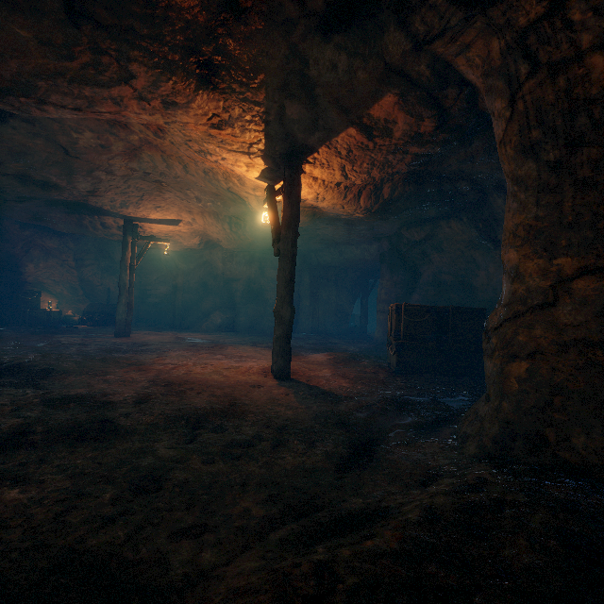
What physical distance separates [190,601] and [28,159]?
10329mm

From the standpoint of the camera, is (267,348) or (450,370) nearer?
(450,370)

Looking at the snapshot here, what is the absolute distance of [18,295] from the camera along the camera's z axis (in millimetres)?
14109

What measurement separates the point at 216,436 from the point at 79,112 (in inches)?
243

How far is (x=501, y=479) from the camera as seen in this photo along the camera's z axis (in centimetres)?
211

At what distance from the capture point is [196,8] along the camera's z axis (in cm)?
374

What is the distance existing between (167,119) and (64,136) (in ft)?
11.4

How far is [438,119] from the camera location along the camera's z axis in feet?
17.0

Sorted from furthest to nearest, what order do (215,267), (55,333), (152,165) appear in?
(215,267) > (55,333) > (152,165)

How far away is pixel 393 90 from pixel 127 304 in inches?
463

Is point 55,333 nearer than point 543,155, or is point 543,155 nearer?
point 543,155

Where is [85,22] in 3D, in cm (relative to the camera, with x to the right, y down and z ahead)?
(-266, -344, 371)

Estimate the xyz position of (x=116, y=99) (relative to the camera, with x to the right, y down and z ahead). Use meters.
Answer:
(-3.10, -3.39, 5.05)

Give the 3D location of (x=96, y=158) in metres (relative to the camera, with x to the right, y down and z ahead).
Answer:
(-5.47, -3.83, 8.05)

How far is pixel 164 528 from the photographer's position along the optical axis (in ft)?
6.14

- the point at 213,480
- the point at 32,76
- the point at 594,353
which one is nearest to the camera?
the point at 213,480

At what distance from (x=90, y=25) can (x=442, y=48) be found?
444 centimetres

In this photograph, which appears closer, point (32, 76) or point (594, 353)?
point (594, 353)

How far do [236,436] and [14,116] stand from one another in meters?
8.12

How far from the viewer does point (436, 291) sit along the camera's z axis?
1280 centimetres

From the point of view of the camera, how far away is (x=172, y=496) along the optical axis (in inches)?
86.1

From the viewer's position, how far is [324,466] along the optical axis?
2.71 m

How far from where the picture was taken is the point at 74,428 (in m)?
3.13
